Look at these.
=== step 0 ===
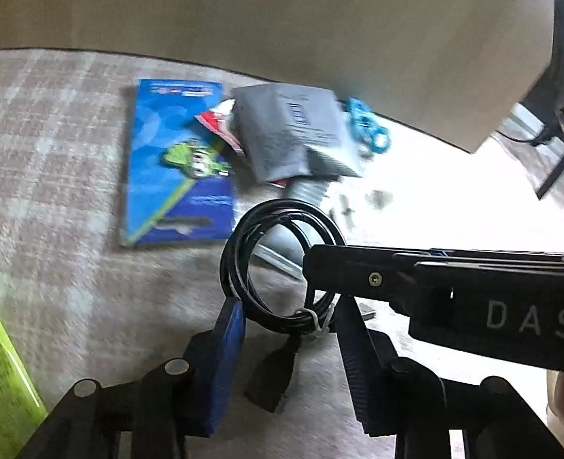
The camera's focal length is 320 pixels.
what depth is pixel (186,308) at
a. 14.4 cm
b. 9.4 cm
a.
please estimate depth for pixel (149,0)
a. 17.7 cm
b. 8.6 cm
a.
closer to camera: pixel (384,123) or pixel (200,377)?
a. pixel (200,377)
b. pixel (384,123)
a.
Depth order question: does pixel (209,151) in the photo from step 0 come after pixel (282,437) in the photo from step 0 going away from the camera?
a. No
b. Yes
b.
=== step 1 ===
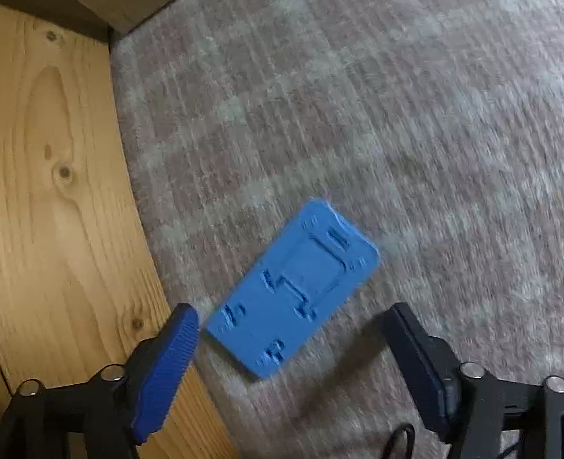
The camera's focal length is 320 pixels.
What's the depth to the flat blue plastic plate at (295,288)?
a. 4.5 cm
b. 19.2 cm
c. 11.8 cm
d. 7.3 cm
c.
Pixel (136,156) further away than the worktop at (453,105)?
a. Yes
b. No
a.
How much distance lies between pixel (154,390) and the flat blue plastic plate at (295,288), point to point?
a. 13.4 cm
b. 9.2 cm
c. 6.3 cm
c.
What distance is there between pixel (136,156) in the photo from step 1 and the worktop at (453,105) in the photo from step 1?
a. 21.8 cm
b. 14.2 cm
b.
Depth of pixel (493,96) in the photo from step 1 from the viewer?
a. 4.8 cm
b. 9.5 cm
b.
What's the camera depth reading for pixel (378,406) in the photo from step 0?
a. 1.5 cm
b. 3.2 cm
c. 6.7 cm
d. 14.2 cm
c.
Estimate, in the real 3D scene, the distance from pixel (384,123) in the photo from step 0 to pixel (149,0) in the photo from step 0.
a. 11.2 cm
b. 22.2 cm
b.
